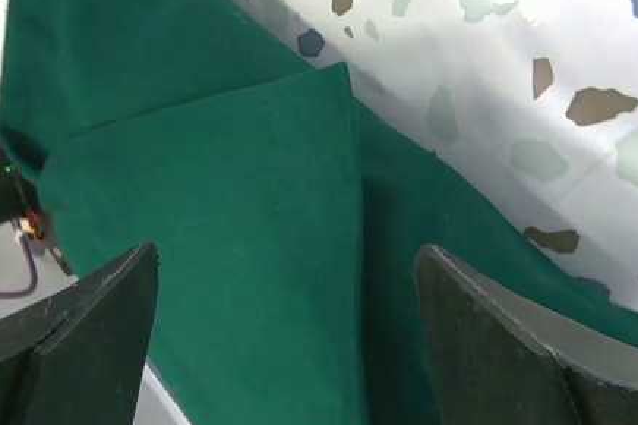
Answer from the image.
Should the hand be moved left or right to match up with the green cloth at pixel (x=160, y=119)? Tell me briefly.
Left, I think.
What's the depth of the green cloth at pixel (x=160, y=119) in this frame? Tell me briefly.
212 mm.
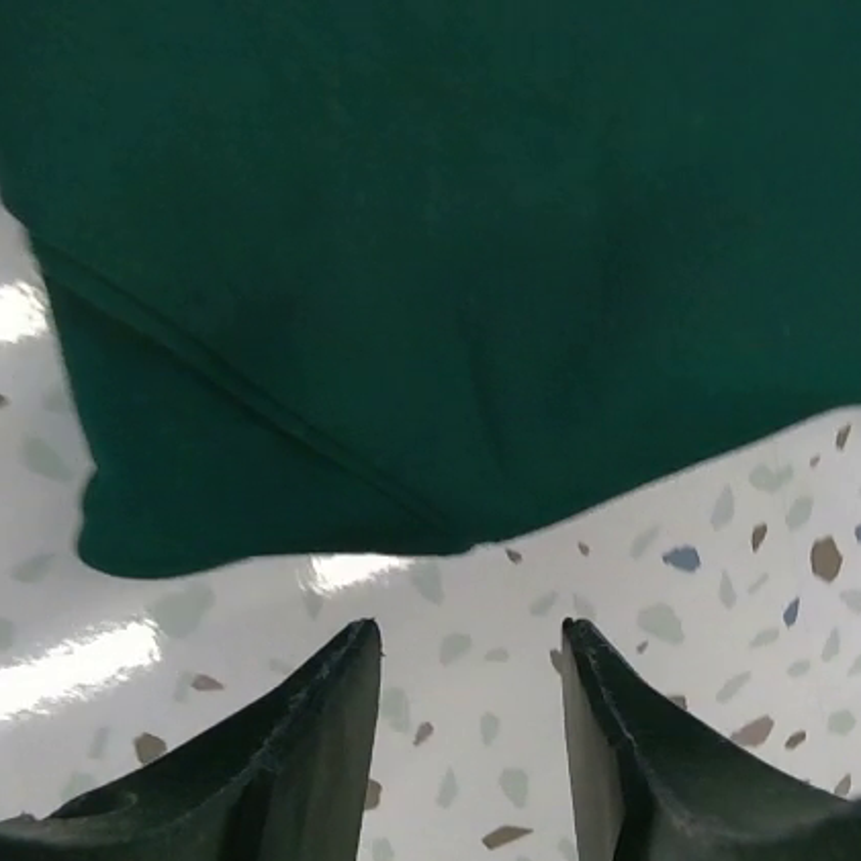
Should the hand be moved left or right to match up with the green cloth at pixel (x=414, y=275)? Tell me briefly.
Left, I think.
What's the depth of the green cloth at pixel (x=414, y=275) in this frame? Tell me briefly.
170 mm.
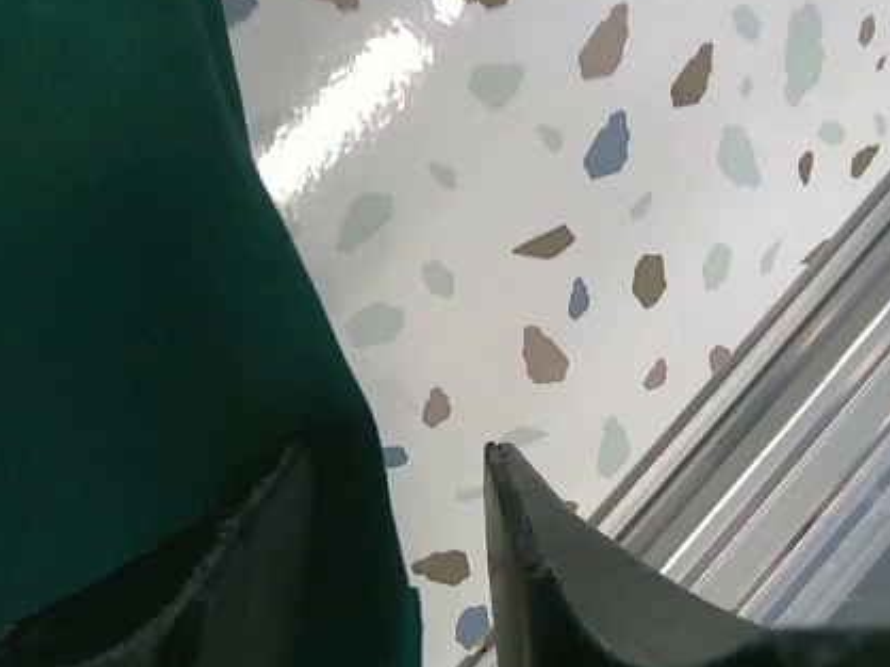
Should the hand be moved left or right to match up with the green cloth at pixel (x=39, y=331)? Tell me briefly.
Left, I think.
What's the depth of the green cloth at pixel (x=39, y=331) in this frame? Tell me briefly.
164 mm.
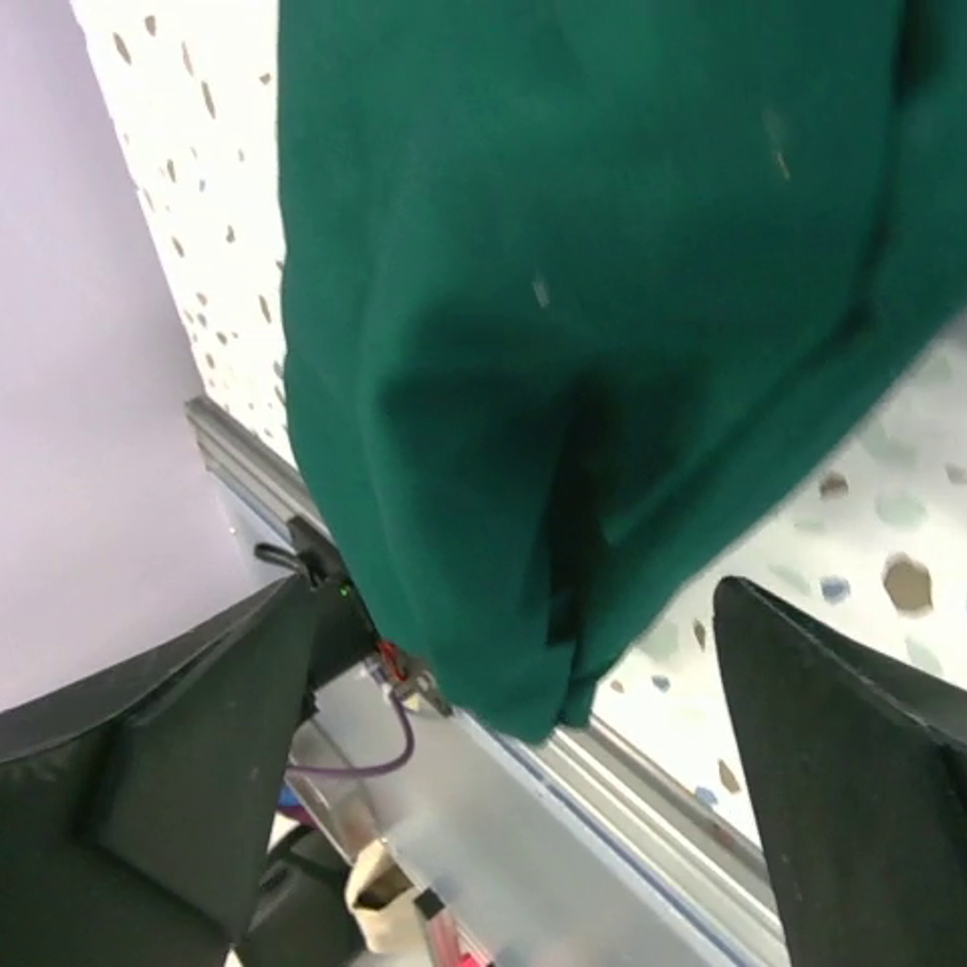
Should the hand be moved left or right to match up with the green cloth at pixel (x=627, y=250)? Tell me briefly.
Right, I think.
What's the depth of the green cloth at pixel (x=627, y=250) in this frame? Tell me briefly.
128 mm.
